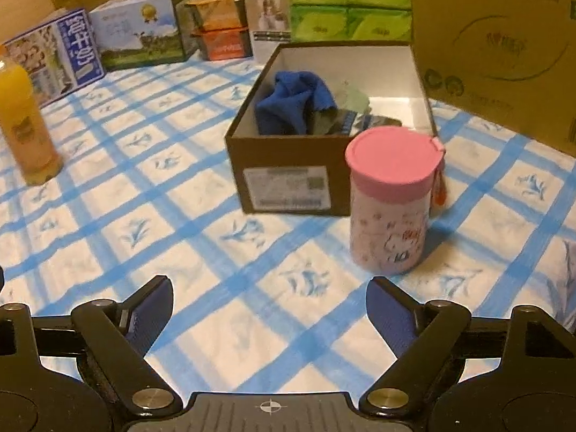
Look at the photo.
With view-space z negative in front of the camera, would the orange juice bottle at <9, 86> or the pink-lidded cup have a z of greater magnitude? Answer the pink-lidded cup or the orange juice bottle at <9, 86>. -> the orange juice bottle
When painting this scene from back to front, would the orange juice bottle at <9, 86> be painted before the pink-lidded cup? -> yes
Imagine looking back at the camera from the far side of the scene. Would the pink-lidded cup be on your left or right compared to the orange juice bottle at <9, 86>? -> left
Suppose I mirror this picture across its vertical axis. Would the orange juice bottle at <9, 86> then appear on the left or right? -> right
